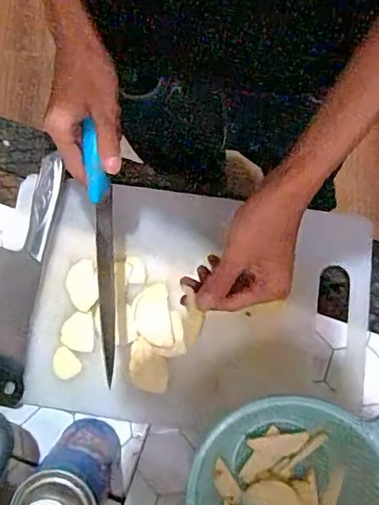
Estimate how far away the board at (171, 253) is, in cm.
53.3
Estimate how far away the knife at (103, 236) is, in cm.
44.4
